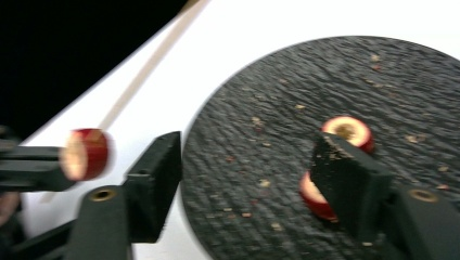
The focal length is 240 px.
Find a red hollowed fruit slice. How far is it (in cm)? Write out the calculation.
Pixel: (84, 155)
Endpoints: (84, 129), (84, 180)
Size in pixels = 180 − 129 = 51 px
Real size ≈ 2.8 cm
Distance = focal length × real size ÷ size in pixels = 240 × 2.8 ÷ 51 = 13.2 cm
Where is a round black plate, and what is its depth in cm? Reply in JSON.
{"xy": [384, 80], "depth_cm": 17.1}
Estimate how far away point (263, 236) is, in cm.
14.4
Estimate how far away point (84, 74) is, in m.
0.72
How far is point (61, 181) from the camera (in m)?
0.14
